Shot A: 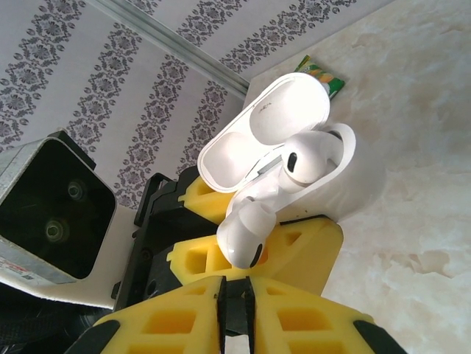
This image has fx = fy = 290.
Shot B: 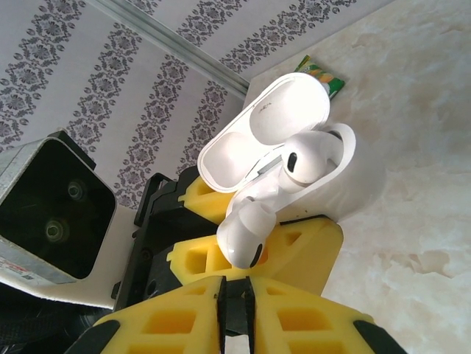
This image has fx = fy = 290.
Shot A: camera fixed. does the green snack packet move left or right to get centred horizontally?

Left

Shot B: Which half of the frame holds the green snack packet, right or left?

Right

